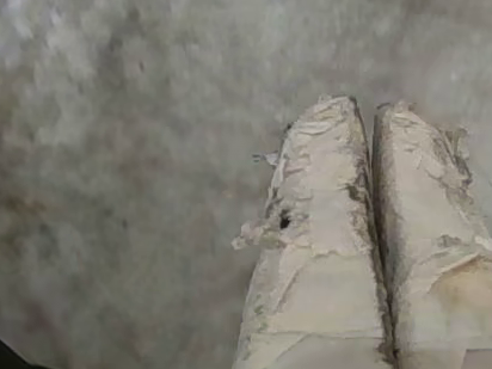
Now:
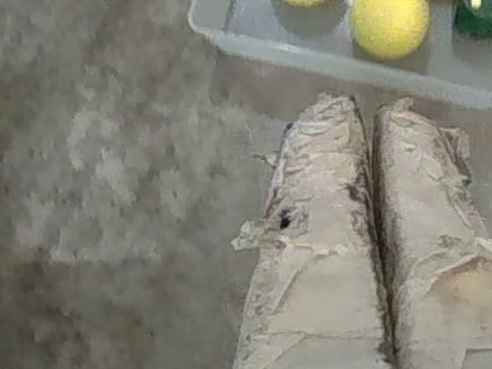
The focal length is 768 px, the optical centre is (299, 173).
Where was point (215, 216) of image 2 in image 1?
[189, 92]
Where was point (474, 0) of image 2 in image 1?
out of view
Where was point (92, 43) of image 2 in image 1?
out of view
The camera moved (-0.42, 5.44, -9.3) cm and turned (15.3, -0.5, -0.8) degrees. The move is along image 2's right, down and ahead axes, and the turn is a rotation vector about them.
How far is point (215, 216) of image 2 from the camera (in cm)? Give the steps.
Match in image 1: (189, 92)
Lens distortion: small
Without the rotation = (189, 92) rotated by (-15.3, 0.5, 0.8) degrees = (195, 297)
Parallax in y = 297 - 216 = 81 px
Pixels from centre = 297 - 173 = 124 px
Depth = (focal length * move down - pixels from centre * move ahead) / parallax = (768 * 5.44 - 124 * (-9.3)) / 81 = (4177.92 - (-1153.2)) / 81 = 5331.12 / 81 = 65.8 cm
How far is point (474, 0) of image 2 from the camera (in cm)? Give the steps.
Match in image 1: out of view, so can't triangulate
Depth by eye: about 61.1 cm
